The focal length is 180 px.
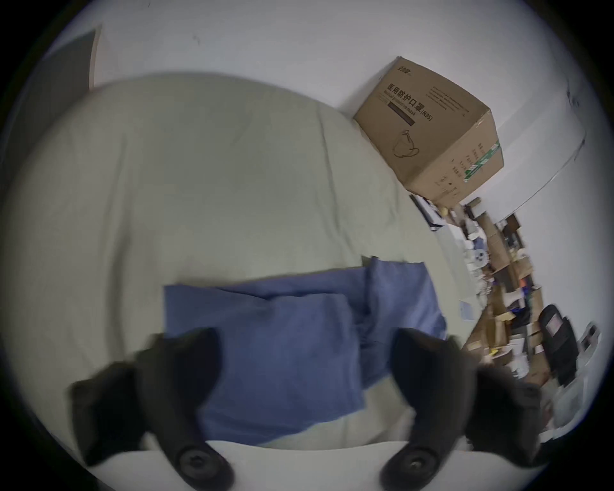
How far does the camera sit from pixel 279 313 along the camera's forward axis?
0.19m

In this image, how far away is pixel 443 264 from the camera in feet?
1.62

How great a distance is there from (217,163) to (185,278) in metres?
0.20

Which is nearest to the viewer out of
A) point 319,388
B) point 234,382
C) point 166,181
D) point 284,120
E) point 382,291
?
point 234,382

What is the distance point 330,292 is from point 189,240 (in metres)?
0.20

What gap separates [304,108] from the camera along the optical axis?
22.98 inches

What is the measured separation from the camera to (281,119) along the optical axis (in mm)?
442

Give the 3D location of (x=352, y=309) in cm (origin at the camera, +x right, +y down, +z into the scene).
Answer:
(6.5, 9.1, 24.3)

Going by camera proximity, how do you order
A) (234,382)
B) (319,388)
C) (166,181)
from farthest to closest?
(166,181) > (319,388) > (234,382)

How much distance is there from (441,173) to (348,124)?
1.567 feet

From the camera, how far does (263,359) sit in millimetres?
165

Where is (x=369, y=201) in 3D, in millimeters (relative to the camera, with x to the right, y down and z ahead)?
(151, -108, 418)

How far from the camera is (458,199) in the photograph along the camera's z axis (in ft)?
2.55

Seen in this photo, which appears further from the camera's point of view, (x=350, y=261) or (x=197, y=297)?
(x=350, y=261)

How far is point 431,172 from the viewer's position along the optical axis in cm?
56.3

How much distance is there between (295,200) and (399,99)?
818mm

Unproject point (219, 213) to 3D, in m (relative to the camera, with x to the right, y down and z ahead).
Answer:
(-0.120, -0.045, 0.228)

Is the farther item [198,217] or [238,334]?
[198,217]

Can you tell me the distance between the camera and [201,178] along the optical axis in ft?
0.78

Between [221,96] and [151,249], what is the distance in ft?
1.69

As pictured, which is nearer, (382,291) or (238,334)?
(238,334)

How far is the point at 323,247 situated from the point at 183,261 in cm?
19.7

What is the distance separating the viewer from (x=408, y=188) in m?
0.64
